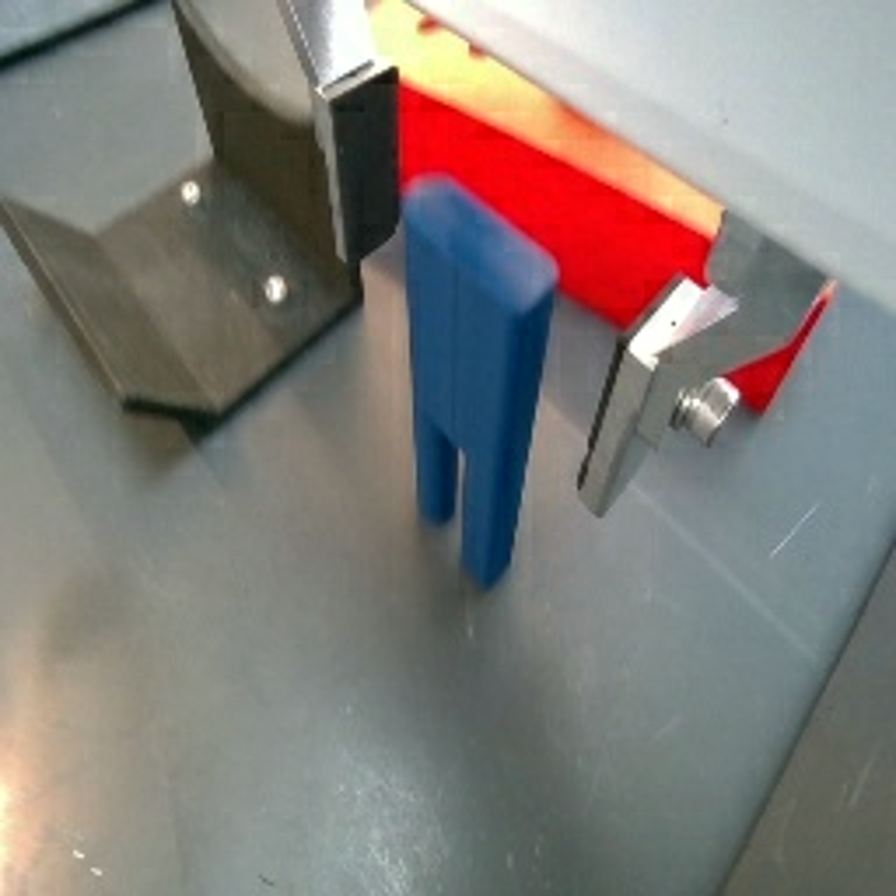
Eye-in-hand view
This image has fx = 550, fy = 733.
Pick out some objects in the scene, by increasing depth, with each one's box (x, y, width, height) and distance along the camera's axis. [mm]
blue plastic block: [402, 178, 154, 410], 117 mm
red object: [382, 4, 444, 409], 227 mm
black metal bracket: [0, 0, 399, 420], 248 mm

